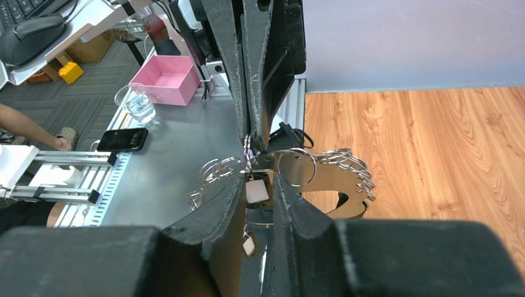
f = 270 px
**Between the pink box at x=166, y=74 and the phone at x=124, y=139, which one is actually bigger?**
The pink box

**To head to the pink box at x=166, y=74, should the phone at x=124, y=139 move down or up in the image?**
Up

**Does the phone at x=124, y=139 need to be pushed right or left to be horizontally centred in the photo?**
Right

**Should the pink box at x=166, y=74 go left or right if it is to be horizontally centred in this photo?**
Right

